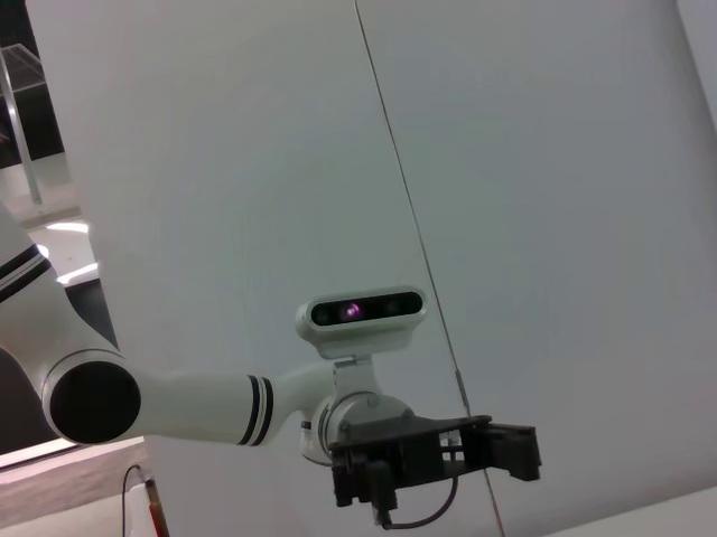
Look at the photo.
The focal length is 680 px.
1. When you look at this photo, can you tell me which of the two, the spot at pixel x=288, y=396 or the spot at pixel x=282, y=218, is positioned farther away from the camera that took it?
The spot at pixel x=282, y=218, it's more distant.
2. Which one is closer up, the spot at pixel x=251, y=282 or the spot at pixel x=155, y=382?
Looks like the spot at pixel x=155, y=382.
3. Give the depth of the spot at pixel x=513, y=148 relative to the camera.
About 89.7 cm.
